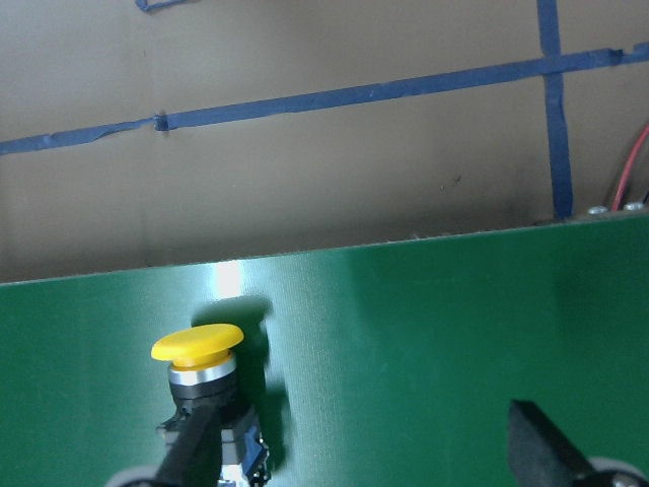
The yellow cap at 199,344: how far in front of the fingers, along the direction the hand points?
47 mm

Which way, up or down in its own camera frame, should the end effector shift to point directly at the yellow cap at 199,344?
up

How far across, left or right, is the yellow cap at 199,344 from the jaws?
left by 68 mm

